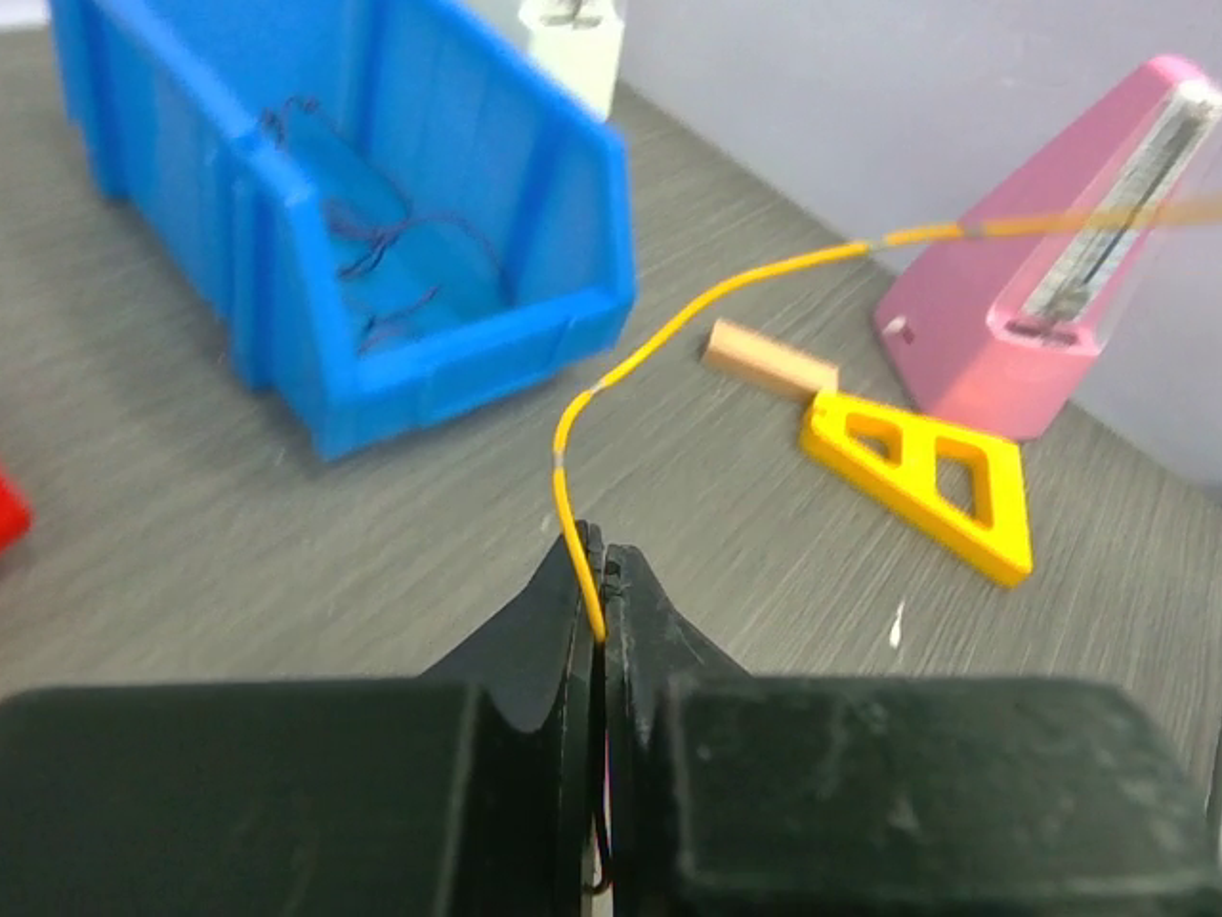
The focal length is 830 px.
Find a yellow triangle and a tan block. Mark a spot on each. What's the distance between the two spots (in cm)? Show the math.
Yellow triangle: pixel (928, 469), depth ≈ 42.7 cm
Tan block: pixel (772, 356), depth ≈ 45.1 cm
Gap across the image ≈ 9.8 cm
Depth gap = 45.1 - 42.7 = 2.4 cm
Straight-line distance = sqrt(gap across the image^2 + depth gap^2) = sqrt(9.8^2 + 2.4^2) = 10.1 cm
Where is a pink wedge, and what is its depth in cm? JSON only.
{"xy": [1054, 251], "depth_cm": 42.6}
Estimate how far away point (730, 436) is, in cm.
41.8
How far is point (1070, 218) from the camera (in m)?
0.416
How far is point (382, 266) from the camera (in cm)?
41.0
